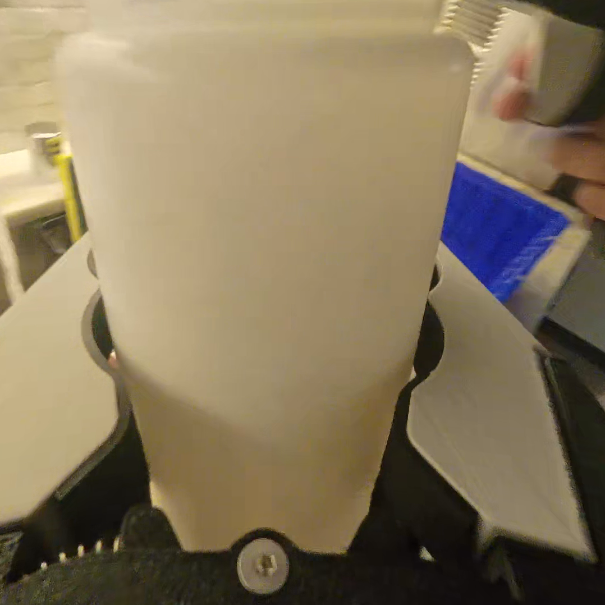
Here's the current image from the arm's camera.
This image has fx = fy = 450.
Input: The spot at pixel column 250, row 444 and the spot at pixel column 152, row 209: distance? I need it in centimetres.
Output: 4.8 cm
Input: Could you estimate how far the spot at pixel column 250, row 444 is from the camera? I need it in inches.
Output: 3.4 in
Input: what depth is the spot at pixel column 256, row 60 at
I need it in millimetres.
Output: 50 mm
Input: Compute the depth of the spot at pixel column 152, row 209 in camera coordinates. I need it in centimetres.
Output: 6.2 cm
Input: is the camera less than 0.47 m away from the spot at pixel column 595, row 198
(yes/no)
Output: yes
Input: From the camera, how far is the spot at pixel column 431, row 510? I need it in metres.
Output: 0.072 m
